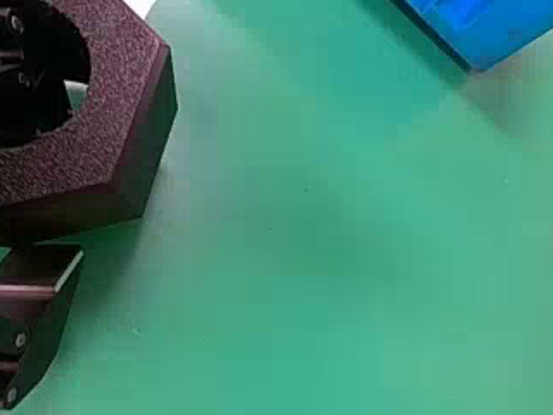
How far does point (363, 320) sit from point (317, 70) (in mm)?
167

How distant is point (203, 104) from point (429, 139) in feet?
0.59

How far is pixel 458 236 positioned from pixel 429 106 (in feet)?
0.35

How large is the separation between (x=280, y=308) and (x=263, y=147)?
9.2cm

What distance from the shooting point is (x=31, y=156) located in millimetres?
108

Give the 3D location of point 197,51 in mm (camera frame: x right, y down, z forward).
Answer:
(-46, -92, 217)

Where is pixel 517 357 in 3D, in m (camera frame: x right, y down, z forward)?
(0.170, 0.106, 0.271)

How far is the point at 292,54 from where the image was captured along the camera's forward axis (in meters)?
0.25

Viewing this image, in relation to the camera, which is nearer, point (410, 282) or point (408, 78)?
point (410, 282)

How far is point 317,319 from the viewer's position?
204 millimetres

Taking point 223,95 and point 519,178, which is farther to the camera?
point 519,178

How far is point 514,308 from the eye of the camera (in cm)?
28.5

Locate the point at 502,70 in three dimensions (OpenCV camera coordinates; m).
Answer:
(0.220, -0.135, 0.377)

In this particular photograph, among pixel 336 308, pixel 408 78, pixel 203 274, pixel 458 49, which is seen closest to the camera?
pixel 203 274

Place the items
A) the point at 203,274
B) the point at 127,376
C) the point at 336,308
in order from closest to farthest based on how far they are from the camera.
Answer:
1. the point at 127,376
2. the point at 203,274
3. the point at 336,308

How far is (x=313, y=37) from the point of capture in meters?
0.27

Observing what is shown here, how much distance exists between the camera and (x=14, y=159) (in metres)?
0.11

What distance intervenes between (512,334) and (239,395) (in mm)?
213

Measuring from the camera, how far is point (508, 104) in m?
0.37

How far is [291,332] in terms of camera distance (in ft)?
0.64

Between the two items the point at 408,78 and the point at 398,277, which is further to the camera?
the point at 408,78

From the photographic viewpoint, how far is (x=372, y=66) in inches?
11.33

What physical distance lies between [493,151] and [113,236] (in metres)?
0.31
